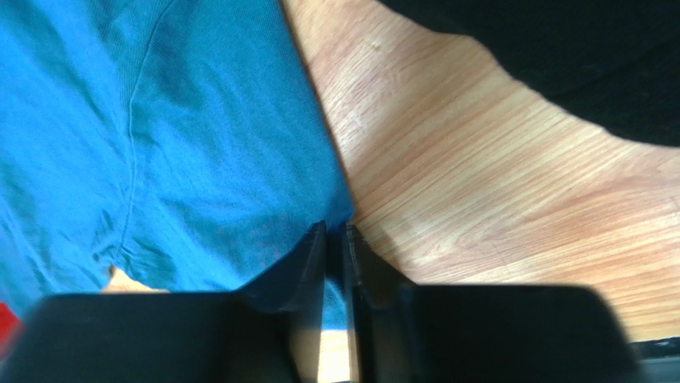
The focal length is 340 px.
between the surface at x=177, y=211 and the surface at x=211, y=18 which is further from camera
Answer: The surface at x=177, y=211 is further away.
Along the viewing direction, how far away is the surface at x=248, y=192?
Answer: I'd estimate 16.0 cm.
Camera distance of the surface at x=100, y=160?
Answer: Depth: 19.3 cm.
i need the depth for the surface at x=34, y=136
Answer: The surface at x=34, y=136 sits about 20.2 cm away.
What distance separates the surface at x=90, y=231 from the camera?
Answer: Its depth is about 23.9 cm.
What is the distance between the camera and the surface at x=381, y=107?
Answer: It's 12.0 cm away.
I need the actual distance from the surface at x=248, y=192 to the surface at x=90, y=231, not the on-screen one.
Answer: About 15.5 cm apart.
